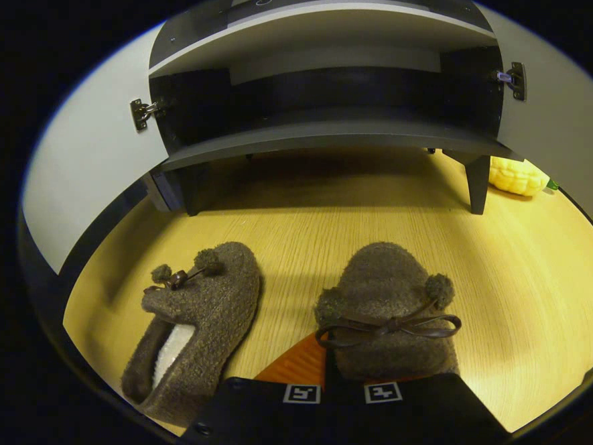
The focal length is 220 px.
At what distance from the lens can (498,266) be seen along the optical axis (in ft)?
0.497

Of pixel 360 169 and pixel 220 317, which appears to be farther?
pixel 360 169

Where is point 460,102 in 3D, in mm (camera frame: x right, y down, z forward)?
(247, -233, 214)

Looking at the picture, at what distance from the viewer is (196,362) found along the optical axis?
0.345ft

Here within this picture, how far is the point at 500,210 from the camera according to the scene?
0.218 meters

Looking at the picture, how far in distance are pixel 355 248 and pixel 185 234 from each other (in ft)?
0.875

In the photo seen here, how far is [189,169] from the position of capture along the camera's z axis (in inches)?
12.64

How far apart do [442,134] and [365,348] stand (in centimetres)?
23.5

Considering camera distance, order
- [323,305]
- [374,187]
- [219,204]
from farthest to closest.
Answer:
[219,204] → [374,187] → [323,305]

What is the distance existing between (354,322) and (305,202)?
0.237 m

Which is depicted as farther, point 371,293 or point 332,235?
point 332,235

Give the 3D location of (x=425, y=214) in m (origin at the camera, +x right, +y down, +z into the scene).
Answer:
(0.171, -0.014, 0.247)

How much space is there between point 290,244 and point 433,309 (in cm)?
18.0

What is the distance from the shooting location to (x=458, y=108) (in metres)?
0.227

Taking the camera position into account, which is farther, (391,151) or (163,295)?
(391,151)

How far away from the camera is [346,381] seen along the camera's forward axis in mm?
67

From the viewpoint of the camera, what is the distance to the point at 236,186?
16.31 inches

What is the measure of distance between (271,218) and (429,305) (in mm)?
243

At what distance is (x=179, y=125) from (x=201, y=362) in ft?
1.205

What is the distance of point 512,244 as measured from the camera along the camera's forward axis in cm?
16.5

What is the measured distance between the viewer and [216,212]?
0.349 metres

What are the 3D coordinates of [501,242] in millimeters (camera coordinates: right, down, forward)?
(253, 25, 174)

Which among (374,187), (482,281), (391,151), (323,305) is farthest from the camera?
(391,151)
